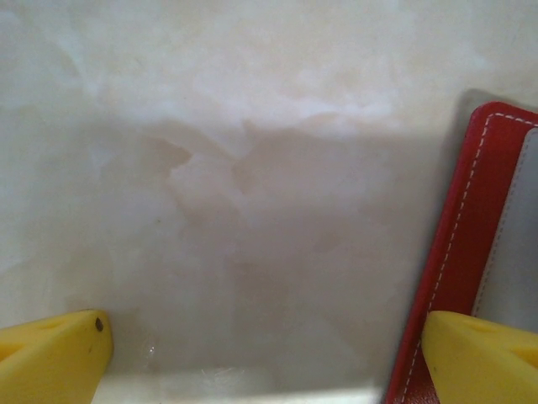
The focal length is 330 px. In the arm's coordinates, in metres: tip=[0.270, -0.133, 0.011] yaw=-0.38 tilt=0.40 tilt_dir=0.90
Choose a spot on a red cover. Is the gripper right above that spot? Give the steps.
Red cover: at (499, 125)
Spot straight below the gripper: (265, 321)
Gap right in the image ≈ 0.062 m
Gap up in the image ≈ 0.056 m
Image right, in the arm's axes = (cos(yaw), sin(yaw)) = (cos(-0.38), sin(-0.38)) = (0.929, -0.371)
Image up, in the arm's axes = (-sin(yaw), cos(yaw)) = (0.371, 0.929)
Move = gap right × image right + gap up × image up = 0.062 × (0.929, -0.371) + 0.056 × (0.371, 0.929) = (0.078, 0.029) m
New position = tip + move = (0.270, -0.133) + (0.078, 0.029) = (0.348, -0.104) m
Length of the move = √(0.078² + 0.029²) = 0.083 m
Lined up (within 0.02 m)? 0.083 ≥ 0.02, so no
